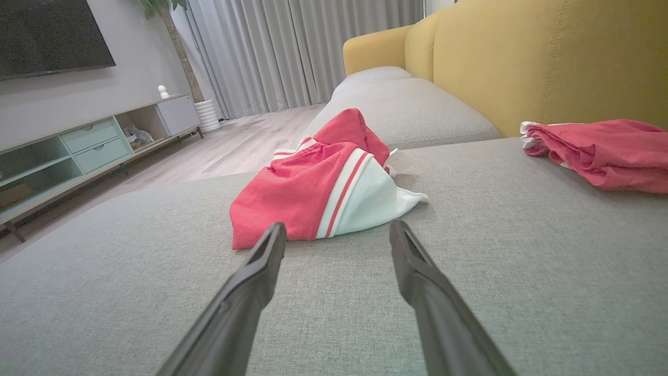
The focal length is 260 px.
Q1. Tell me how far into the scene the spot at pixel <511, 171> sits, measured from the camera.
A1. 0.31 m.

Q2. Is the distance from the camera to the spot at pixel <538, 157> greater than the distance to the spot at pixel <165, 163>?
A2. No.

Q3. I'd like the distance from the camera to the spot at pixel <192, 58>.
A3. 3.30 m.

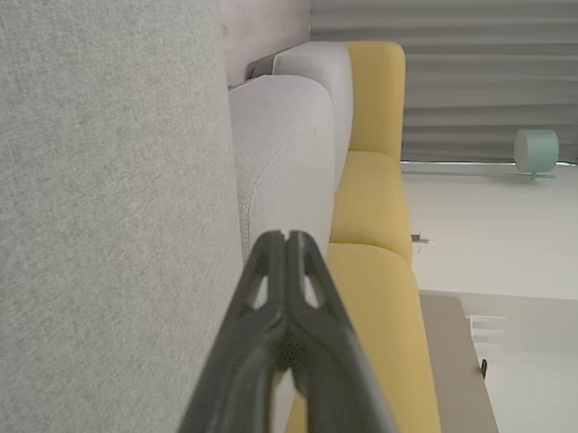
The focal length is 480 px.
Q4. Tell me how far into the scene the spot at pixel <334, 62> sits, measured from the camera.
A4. 2.00 m.

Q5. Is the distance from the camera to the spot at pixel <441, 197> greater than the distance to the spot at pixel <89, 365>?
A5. Yes.

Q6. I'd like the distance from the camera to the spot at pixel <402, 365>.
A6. 1.18 m.

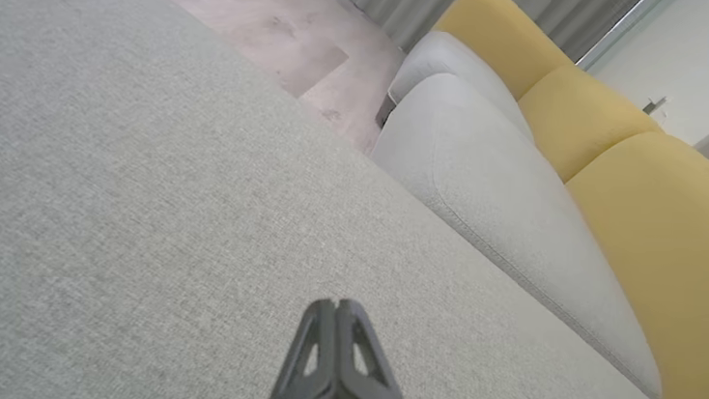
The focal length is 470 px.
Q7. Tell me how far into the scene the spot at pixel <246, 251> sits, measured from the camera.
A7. 0.23 m.

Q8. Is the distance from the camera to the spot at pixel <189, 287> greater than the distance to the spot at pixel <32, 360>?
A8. Yes.

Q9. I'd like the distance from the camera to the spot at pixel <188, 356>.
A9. 0.17 m.

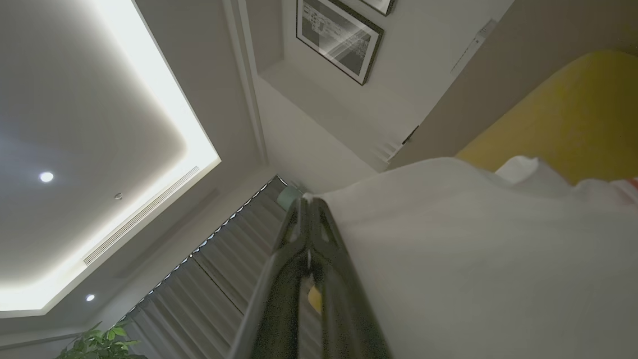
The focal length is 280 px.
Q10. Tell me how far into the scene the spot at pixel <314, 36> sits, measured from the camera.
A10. 1.79 m.

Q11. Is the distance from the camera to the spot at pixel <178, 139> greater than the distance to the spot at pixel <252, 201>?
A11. No.

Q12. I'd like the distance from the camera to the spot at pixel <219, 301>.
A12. 3.20 m.

